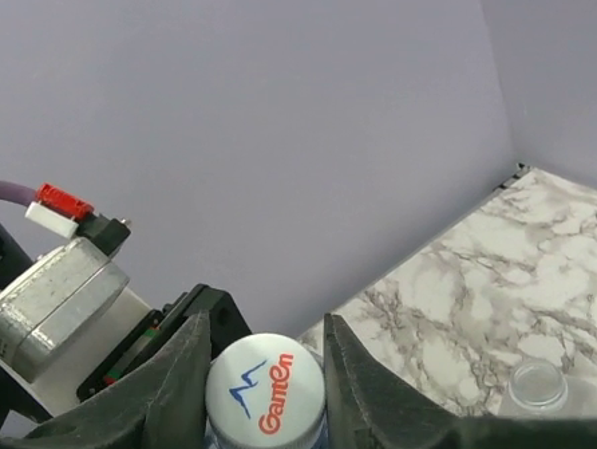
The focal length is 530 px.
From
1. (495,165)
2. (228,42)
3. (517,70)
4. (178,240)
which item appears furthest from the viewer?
(495,165)

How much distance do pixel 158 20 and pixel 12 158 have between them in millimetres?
227

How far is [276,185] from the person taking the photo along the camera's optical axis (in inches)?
29.53

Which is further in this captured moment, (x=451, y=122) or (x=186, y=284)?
(x=451, y=122)

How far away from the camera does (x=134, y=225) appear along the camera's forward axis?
683 millimetres

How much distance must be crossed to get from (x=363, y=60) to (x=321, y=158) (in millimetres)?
144

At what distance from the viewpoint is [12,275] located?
0.236 meters

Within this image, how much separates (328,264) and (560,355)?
359 mm

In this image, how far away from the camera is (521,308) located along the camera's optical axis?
69.7 centimetres

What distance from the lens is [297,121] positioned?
0.726m

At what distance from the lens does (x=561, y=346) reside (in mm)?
633

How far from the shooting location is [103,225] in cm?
19.1

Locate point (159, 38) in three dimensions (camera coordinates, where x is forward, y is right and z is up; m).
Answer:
(0.611, -0.159, 0.212)

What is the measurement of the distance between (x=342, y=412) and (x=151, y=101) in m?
0.610

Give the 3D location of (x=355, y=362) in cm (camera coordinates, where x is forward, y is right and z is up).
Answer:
(10.3, 1.1, -2.7)

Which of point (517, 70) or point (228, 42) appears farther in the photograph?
point (517, 70)

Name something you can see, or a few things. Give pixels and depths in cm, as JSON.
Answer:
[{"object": "white cap", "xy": [268, 392], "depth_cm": 12.6}]

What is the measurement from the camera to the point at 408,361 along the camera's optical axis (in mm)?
712
